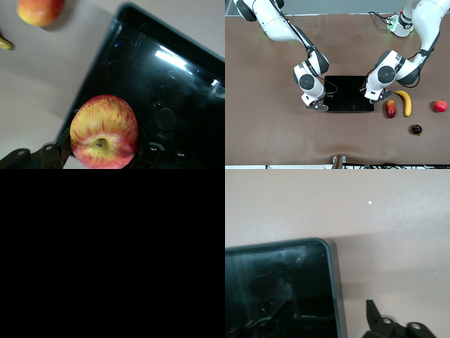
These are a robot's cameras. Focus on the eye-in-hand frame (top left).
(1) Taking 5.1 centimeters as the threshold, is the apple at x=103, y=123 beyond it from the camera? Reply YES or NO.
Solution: YES
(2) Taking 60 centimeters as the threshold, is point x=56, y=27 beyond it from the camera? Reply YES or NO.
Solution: NO
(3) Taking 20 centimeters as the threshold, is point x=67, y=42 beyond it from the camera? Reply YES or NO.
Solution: YES
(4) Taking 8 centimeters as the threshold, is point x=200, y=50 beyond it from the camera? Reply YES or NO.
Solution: YES
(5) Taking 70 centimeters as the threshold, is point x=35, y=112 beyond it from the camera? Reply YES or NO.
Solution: NO
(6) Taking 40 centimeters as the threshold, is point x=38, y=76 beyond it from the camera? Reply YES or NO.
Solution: NO
